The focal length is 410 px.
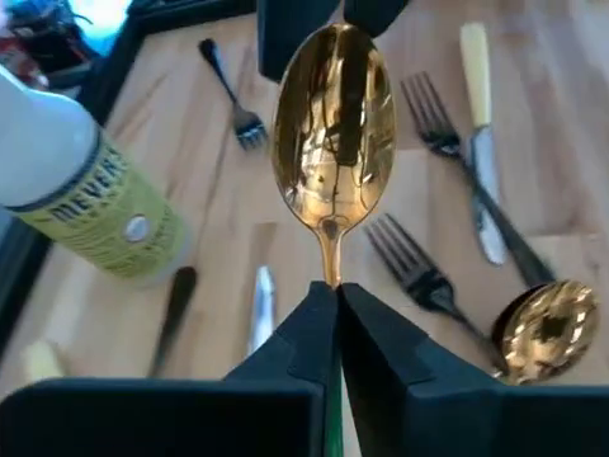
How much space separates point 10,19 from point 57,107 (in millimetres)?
2469

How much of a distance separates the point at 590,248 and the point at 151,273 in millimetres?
286

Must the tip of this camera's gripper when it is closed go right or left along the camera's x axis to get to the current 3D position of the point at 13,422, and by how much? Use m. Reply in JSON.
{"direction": "left", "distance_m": 0.034}

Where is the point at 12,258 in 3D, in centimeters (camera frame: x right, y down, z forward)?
(-24.8, 2.5, 34.2)

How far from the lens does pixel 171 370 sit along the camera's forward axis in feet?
0.889

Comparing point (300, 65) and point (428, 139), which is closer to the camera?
point (300, 65)

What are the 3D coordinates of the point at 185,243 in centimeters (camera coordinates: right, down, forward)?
(-9.1, 1.1, 31.3)

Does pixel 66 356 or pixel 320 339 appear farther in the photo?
pixel 66 356

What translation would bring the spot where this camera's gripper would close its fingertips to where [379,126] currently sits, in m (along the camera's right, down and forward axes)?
(0.012, -0.049, 0.007)

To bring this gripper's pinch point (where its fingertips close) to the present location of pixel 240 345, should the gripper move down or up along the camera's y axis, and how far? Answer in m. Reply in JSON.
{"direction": "down", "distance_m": 0.057}

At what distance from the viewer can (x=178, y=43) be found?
1.592ft

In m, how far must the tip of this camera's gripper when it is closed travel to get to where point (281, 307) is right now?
0.171

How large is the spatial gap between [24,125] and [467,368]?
22.4 centimetres

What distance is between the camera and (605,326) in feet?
0.724

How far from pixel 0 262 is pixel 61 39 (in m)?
2.200

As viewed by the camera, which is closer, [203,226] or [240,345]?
[240,345]

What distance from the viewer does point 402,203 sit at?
292 millimetres

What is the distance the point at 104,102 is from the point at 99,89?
16 millimetres

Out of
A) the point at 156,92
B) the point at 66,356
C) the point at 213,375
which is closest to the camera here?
the point at 213,375

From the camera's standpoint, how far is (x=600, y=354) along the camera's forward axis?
0.215 metres

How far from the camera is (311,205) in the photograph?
0.115m

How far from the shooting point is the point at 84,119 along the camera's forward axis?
0.227m

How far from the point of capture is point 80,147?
219 millimetres

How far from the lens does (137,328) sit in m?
0.294

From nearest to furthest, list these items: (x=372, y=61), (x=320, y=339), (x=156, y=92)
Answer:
(x=320, y=339) < (x=372, y=61) < (x=156, y=92)

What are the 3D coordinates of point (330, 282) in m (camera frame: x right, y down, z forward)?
(0.007, 0.014, 0.106)

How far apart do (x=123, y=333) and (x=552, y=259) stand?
0.951ft
